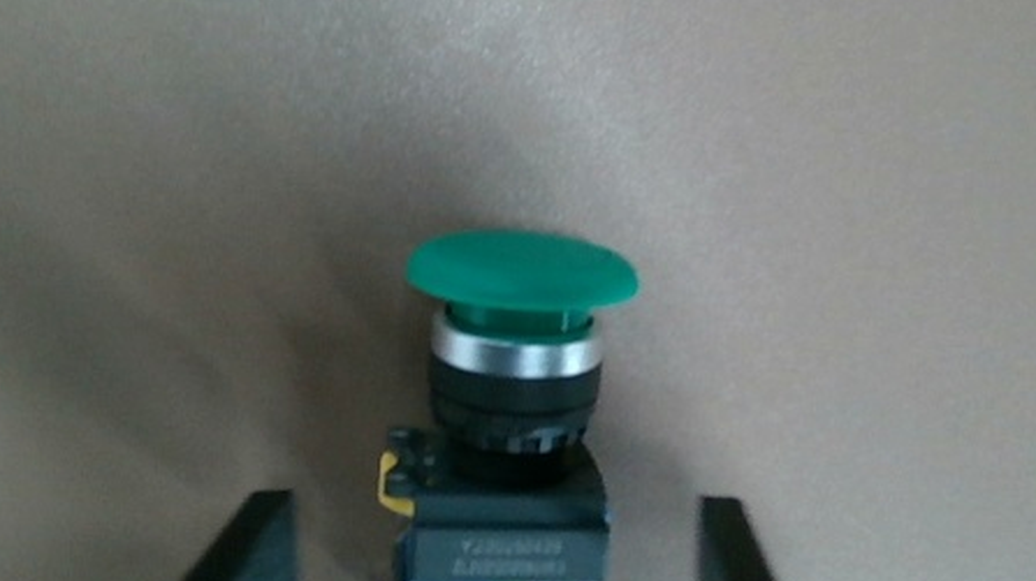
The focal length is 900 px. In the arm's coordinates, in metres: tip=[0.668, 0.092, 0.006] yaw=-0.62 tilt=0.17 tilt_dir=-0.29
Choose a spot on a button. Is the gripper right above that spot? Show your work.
Button: pixel (506, 464)
Going straight down, the gripper lands at: (502, 535)
Offset right in the image ≈ 0.000 m
Offset up in the image ≈ 0.019 m
Image right, in the arm's axes = (cos(yaw), sin(yaw)) = (cos(-0.62), sin(-0.62)) = (0.814, -0.581)
Image up, in the arm's axes = (-sin(yaw), cos(yaw)) = (0.581, 0.814)
Move = offset right × image right + offset up × image up = 0.000 × (0.814, -0.581) + 0.019 × (0.581, 0.814) = (0.011, 0.015) m
Target = tip + move = (0.668, 0.092) + (0.011, 0.015) = (0.679, 0.107) m
Distance to move = √(0.011² + 0.015²) = 0.019 m
Lined up (within 0.02 m)? 0.019 < 0.02, so yes
